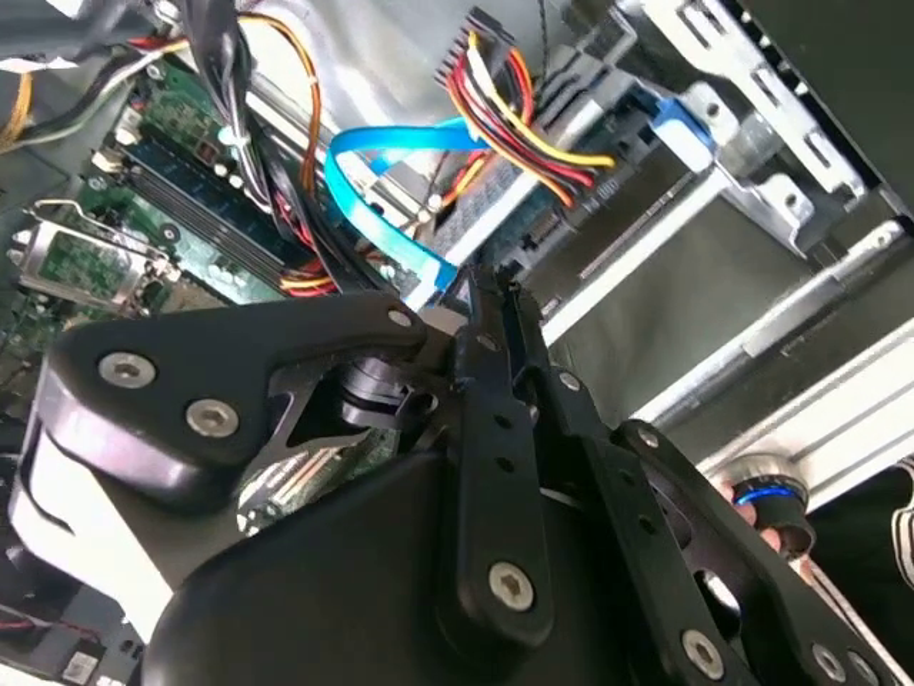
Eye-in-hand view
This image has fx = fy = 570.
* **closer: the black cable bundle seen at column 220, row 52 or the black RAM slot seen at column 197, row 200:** The black cable bundle
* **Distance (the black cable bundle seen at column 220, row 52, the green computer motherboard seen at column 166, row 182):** 4.0 inches
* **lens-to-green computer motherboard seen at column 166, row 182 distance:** 11.1 inches
